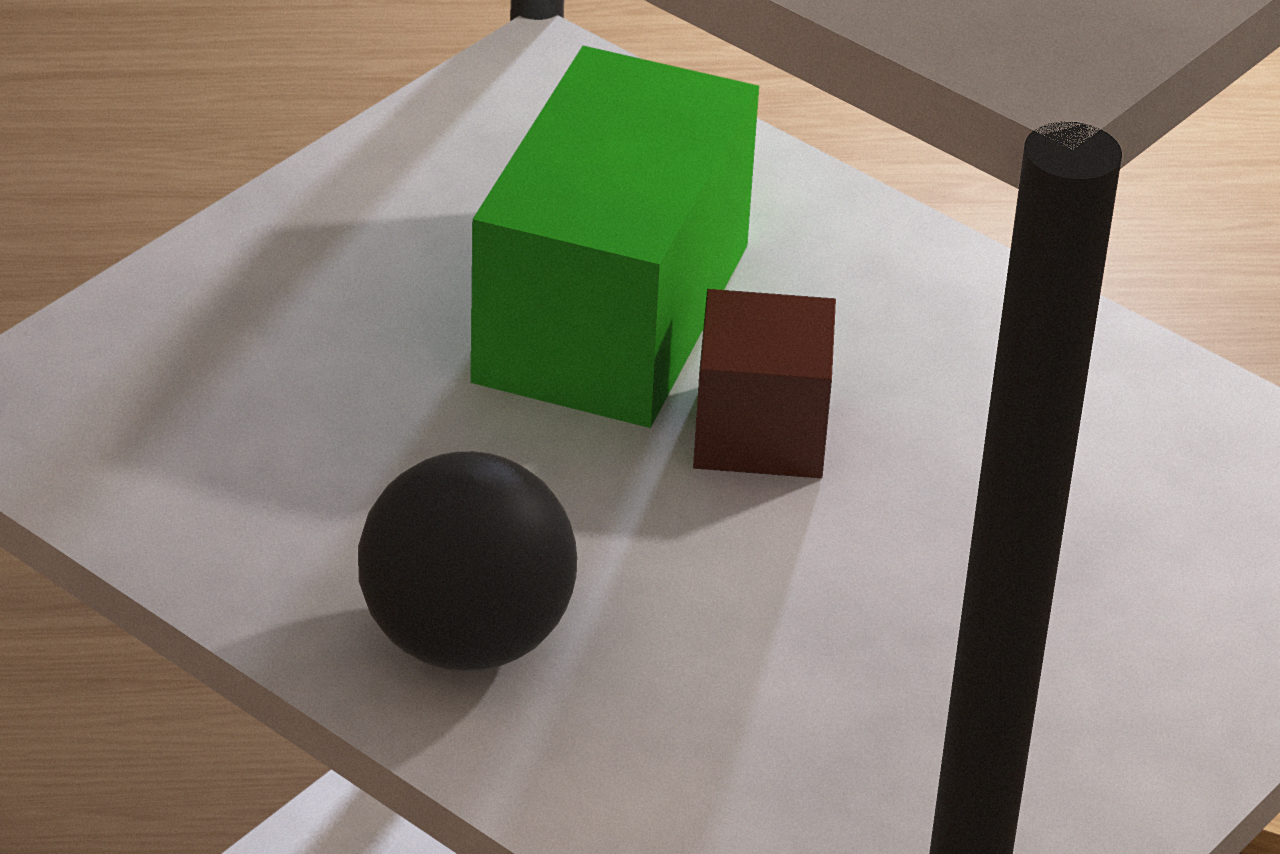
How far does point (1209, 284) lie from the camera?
5.099 feet

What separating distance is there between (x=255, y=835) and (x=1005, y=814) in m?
0.56

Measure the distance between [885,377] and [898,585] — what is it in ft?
0.29

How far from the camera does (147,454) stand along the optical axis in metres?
1.00

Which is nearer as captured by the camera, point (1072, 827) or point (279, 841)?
point (1072, 827)

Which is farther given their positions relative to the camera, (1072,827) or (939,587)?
(939,587)

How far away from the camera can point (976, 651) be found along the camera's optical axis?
0.72 m

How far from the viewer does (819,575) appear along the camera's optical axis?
3.184ft

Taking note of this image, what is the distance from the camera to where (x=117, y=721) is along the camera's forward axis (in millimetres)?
1327

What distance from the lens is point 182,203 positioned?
61.78 inches

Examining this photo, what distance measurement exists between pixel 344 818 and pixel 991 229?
45.8cm

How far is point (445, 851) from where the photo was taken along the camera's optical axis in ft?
4.15

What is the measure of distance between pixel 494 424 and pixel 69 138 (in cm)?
64.0

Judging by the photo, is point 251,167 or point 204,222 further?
point 251,167

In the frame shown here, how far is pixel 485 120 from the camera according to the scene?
1124 millimetres

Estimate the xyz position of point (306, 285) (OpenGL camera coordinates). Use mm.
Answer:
(-98, 42, -1057)

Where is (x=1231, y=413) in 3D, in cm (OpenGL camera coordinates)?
(17.0, 0.4, -102.9)
